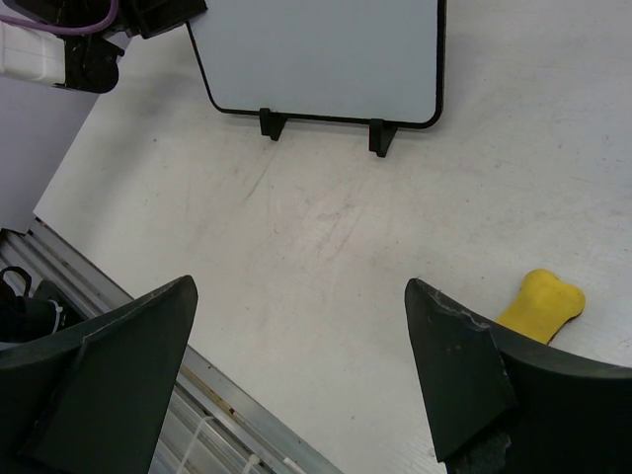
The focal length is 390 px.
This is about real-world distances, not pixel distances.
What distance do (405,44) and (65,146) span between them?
0.729 meters

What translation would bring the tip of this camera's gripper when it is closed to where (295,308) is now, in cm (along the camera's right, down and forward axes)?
(-1.4, 4.8, 23.0)

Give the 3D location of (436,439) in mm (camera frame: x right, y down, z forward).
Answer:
(35, 57, 111)

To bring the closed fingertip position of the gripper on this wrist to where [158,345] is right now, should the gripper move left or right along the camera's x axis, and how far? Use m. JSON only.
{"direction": "left", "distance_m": 0.041}

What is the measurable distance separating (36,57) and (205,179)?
22.2 centimetres

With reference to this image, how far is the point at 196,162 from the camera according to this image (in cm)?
52.9

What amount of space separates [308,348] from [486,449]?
11.32 inches

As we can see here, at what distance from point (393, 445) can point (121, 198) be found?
0.515 m

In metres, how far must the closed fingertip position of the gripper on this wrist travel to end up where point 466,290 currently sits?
0.204

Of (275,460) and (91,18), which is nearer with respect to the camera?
(275,460)

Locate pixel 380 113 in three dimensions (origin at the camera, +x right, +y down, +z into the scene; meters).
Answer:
(0.061, -0.124, 0.367)

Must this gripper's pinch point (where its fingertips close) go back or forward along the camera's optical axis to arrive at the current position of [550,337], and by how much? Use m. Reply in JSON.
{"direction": "forward", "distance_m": 0.107}

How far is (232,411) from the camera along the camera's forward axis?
15.05 inches

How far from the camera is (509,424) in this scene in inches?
2.77

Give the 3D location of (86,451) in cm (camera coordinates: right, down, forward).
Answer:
(-4.9, 4.4, 8.1)

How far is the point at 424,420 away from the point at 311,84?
32.8cm

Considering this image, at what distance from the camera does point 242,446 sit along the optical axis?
364 mm

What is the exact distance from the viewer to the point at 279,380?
0.363m

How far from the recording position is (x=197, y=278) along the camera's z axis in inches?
18.00

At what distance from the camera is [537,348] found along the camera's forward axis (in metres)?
0.082

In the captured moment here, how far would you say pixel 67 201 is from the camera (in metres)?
0.674

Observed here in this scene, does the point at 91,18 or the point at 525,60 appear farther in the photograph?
the point at 91,18

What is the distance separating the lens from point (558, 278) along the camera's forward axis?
0.279 meters

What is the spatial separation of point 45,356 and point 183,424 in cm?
38.6

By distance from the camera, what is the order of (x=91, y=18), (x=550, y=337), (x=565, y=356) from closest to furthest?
(x=565, y=356), (x=550, y=337), (x=91, y=18)

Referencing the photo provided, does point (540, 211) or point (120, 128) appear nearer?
point (540, 211)

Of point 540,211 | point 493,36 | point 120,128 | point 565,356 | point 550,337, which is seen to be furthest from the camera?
point 120,128
